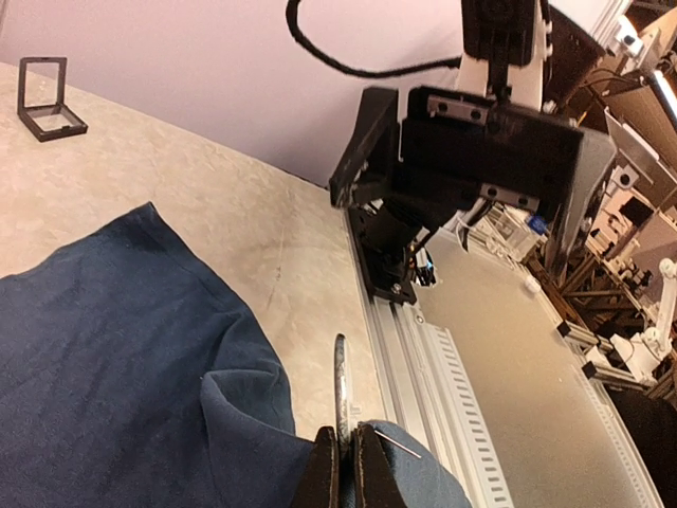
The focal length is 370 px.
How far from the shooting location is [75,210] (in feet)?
0.907

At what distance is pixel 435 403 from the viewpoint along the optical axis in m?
0.331

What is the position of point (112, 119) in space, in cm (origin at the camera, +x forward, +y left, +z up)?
(42.4, 31.1, 18.6)

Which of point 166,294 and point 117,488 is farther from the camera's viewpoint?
point 166,294

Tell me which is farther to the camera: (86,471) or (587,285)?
(587,285)

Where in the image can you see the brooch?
[341,393]

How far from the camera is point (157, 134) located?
45.4cm

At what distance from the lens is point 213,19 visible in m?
0.478

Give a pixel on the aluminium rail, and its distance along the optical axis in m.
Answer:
(423, 361), 0.376 m

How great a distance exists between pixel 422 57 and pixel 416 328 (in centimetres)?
43.4

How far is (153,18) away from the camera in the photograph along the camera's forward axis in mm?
459

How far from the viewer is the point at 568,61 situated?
7.70 inches

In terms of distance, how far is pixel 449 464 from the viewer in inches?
10.93

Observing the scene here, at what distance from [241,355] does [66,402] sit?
0.129 m

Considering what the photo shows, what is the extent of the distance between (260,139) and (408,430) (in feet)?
1.658

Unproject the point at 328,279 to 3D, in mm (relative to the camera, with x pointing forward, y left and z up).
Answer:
(405, 12, -27)

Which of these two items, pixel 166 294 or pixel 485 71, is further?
pixel 166 294

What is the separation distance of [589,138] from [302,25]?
497 millimetres

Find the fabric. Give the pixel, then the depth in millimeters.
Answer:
[107, 361], 199 millimeters

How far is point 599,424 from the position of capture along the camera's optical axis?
0.462 metres
